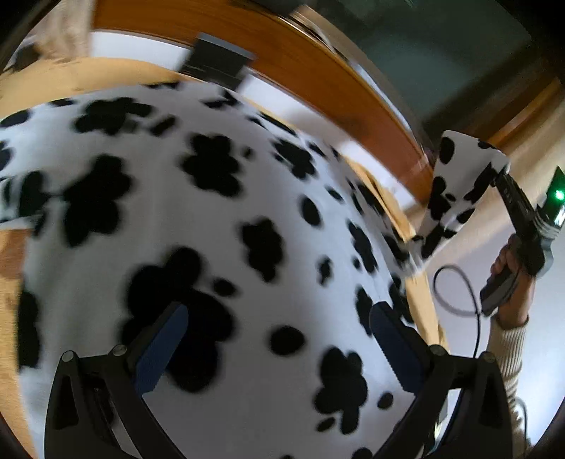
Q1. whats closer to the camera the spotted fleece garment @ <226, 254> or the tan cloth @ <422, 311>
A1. The nearer one is the spotted fleece garment.

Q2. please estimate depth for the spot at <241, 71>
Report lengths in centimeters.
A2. Roughly 26 cm.

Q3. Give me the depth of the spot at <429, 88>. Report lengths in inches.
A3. Maybe 14 in.

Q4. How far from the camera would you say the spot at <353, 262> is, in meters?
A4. Close to 0.25 m.

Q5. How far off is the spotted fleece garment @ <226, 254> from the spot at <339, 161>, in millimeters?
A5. Best guess: 308 mm.

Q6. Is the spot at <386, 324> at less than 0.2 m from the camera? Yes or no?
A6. Yes.

